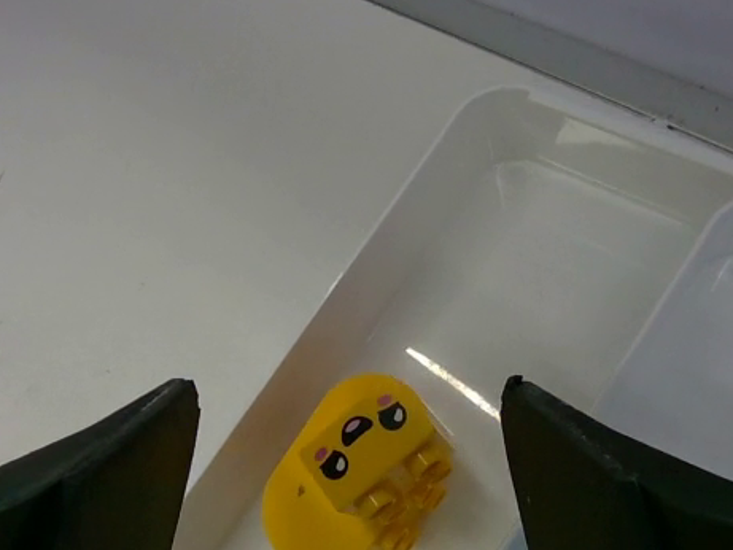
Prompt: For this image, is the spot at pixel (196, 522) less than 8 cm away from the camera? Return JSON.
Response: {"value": false}

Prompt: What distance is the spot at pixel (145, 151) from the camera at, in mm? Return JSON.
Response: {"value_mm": 314}

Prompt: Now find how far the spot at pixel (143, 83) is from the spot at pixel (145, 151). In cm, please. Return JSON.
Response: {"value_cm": 4.7}

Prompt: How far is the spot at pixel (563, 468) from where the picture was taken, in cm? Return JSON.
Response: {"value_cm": 10.3}

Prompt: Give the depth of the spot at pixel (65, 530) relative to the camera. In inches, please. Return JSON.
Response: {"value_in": 3.2}

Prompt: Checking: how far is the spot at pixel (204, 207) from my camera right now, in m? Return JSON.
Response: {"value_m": 0.287}

